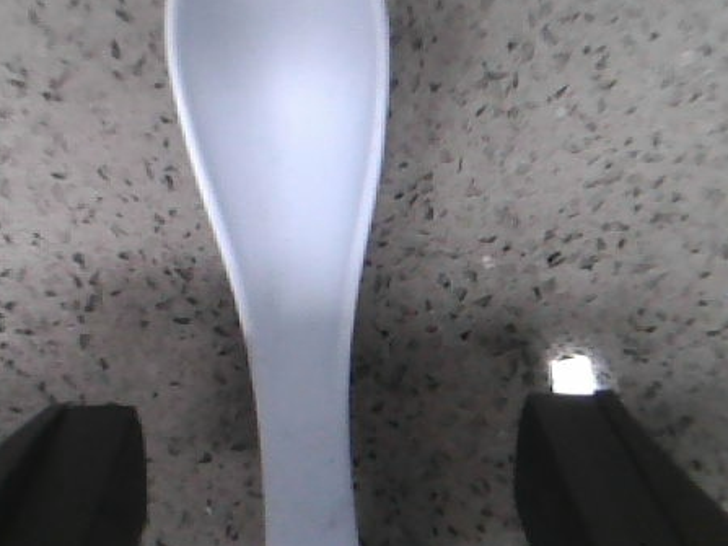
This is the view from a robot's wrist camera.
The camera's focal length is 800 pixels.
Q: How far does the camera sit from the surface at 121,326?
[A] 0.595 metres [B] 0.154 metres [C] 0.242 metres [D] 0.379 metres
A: B
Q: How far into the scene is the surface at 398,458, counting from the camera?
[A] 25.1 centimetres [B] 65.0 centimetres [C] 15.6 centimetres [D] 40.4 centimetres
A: C
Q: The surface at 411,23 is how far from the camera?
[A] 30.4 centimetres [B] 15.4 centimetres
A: B
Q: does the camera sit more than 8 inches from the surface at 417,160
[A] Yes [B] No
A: B
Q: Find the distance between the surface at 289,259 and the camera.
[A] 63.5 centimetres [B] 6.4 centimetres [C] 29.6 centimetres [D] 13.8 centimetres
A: D
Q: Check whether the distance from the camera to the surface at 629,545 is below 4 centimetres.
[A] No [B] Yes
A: A
